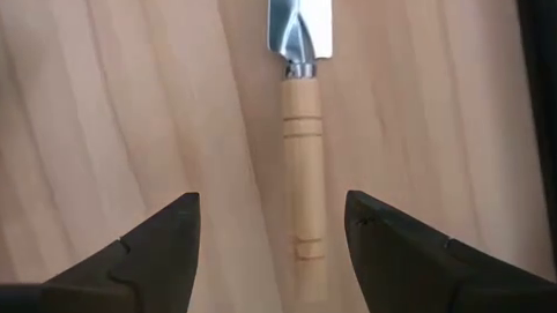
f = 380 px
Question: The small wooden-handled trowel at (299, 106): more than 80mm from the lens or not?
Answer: yes

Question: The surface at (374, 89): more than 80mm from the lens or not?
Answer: yes

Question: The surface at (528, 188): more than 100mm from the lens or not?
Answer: yes

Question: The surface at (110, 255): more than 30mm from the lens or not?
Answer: yes

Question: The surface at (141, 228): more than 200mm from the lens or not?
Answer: no

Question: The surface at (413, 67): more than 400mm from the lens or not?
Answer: no

